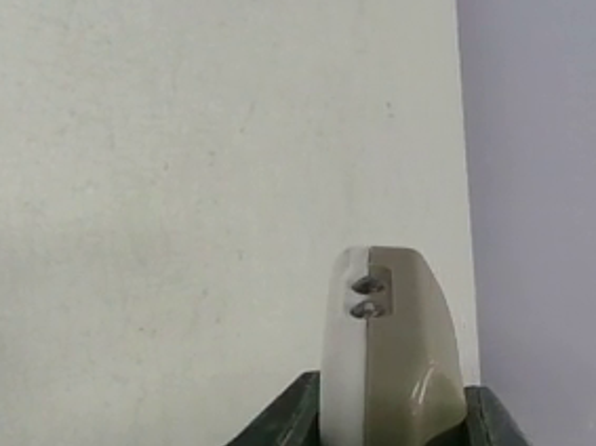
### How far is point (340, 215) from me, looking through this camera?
556 mm

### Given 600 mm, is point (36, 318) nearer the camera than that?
Yes

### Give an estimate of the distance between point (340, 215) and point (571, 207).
328 mm

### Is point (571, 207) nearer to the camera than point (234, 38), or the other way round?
Point (234, 38)

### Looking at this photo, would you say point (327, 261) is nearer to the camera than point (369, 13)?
Yes

